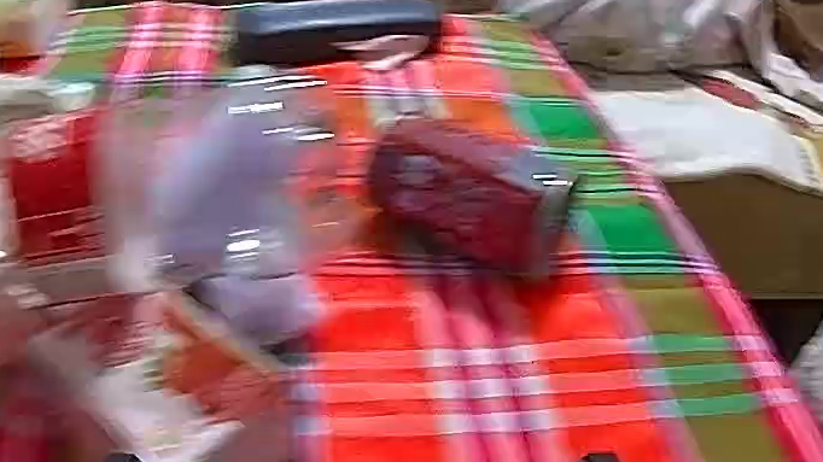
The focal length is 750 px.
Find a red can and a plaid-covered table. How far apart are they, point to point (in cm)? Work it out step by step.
Red can: at (472, 197), depth ≈ 29.3 cm
Plaid-covered table: at (556, 390), depth ≈ 26.8 cm
Gap in the image plane ≈ 7.9 cm
Depth gap = 29.3 − 26.8 = 2.5 cm
Distance = √(gap in the image plane² + depth gap²) = √(7.9² + 2.5²) = 8.3 cm
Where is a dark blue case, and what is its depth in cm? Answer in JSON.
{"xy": [332, 27], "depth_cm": 45.1}
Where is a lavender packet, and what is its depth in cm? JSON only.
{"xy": [229, 221], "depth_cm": 20.5}
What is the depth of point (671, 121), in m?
0.71
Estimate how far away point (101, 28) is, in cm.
47.1
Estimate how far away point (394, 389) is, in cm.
26.0
